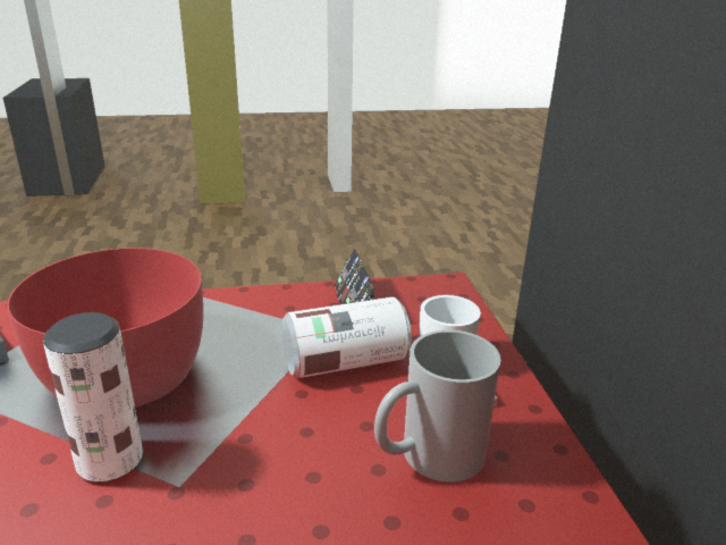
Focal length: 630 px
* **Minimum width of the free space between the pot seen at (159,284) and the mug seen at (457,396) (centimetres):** 20.6
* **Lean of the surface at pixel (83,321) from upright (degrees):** 90
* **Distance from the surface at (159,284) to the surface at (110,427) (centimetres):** 23.5
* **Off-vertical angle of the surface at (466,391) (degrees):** 0
